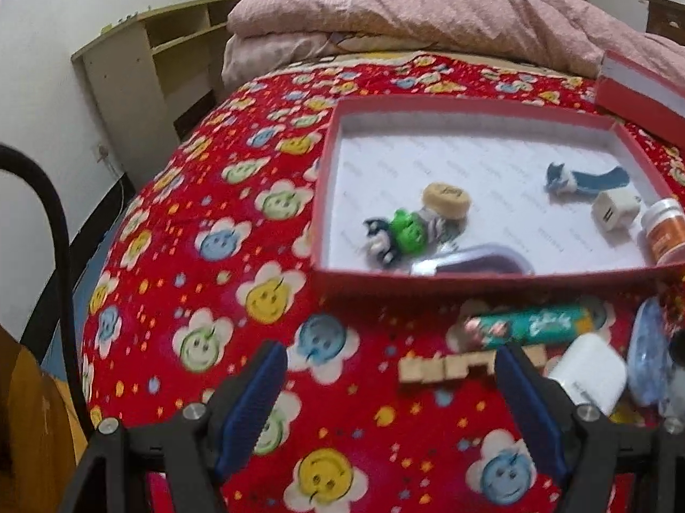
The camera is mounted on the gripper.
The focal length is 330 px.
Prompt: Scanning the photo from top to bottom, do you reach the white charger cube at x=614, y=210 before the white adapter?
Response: yes

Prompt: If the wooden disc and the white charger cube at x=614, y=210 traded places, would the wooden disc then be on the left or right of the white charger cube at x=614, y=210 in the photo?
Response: right

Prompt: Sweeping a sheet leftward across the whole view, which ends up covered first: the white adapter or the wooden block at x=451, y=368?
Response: the white adapter

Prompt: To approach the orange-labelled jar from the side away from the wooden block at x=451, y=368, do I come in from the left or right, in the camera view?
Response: right

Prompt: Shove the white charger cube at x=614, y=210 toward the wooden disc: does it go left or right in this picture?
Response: left

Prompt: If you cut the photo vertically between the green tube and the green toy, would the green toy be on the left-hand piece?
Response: yes

